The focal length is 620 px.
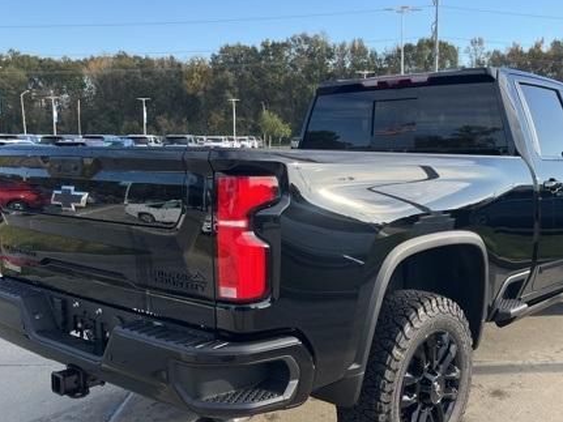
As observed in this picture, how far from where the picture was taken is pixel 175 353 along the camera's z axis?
7.32ft

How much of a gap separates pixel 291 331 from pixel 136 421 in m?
1.77

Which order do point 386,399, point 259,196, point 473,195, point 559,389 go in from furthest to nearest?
1. point 559,389
2. point 473,195
3. point 386,399
4. point 259,196

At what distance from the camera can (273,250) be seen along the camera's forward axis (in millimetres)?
2243

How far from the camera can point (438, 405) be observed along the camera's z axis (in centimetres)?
297

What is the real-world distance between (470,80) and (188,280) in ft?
7.78

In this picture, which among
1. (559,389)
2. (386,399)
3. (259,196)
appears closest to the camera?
(259,196)

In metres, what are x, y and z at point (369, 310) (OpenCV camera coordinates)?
(0.36, 0.41, 2.53)

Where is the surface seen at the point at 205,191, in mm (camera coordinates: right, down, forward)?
(-268, -69, 2242)

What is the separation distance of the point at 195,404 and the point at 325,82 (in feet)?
10.3

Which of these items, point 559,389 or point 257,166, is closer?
point 257,166

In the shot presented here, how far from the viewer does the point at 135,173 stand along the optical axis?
2498 millimetres

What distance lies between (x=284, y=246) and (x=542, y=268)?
2283mm

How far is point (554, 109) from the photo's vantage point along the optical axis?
4162 millimetres

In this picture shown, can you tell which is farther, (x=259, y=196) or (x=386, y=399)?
(x=386, y=399)

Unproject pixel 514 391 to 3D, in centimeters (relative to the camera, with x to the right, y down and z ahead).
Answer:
(149, 116, 384)

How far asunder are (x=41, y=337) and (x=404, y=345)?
168cm

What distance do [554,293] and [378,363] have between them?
6.70ft

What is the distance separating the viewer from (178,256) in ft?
7.73

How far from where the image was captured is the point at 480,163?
3.25 metres

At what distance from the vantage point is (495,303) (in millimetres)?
3475

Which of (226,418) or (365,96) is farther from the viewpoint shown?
(365,96)

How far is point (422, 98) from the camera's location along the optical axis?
4043 mm
